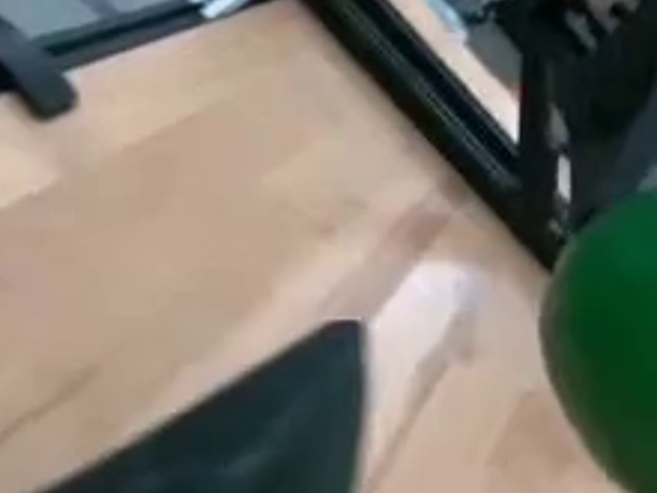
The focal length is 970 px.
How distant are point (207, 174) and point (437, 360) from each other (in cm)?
15.1

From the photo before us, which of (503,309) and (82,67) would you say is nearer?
(82,67)

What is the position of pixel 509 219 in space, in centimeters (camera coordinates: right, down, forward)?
(12.4, -1.8, 65.0)

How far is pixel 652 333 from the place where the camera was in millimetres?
164

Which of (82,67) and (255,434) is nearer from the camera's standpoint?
(255,434)

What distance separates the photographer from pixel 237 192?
485 millimetres

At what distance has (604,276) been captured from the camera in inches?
6.89

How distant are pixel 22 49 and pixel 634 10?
0.28 m

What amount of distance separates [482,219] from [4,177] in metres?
0.33

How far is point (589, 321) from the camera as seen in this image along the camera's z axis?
0.17 metres

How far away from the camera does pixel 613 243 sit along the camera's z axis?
17.7 centimetres

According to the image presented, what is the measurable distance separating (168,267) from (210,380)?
0.05m

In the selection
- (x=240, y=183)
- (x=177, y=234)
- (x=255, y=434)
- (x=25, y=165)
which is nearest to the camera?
(x=255, y=434)

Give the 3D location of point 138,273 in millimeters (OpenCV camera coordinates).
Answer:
(-74, 10, 412)

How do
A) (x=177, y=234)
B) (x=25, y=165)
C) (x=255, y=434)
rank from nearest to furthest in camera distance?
(x=255, y=434) → (x=25, y=165) → (x=177, y=234)

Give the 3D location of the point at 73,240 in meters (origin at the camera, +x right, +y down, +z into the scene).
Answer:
(-0.097, -0.003, 0.402)

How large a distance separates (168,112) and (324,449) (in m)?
0.41

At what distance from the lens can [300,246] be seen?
491 mm

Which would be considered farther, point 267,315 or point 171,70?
point 171,70

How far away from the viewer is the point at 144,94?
485 mm

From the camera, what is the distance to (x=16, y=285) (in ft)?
1.22

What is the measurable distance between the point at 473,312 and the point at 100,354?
24.8 cm

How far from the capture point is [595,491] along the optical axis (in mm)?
533
